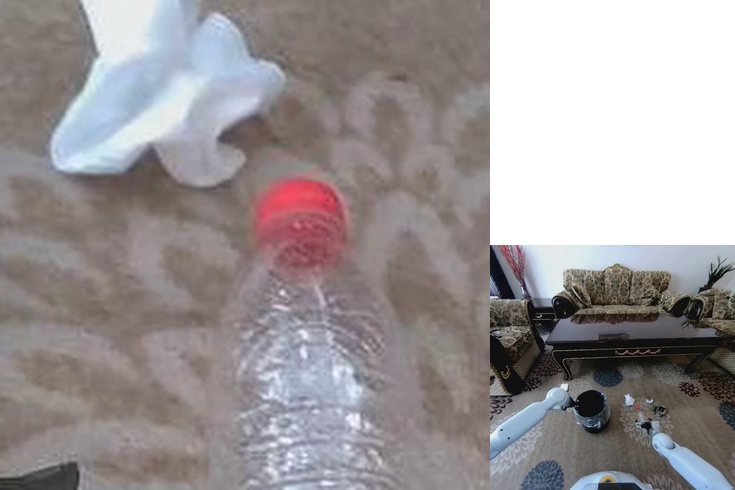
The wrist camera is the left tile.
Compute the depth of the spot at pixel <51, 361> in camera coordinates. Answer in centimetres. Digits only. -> 32.6
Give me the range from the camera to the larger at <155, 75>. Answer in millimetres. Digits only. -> 378
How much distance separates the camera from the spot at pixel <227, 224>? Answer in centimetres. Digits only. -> 37.8
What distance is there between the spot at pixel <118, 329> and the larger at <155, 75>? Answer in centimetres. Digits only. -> 10.7
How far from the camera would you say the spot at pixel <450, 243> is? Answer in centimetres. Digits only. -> 37.9
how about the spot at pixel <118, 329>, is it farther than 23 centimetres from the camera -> yes
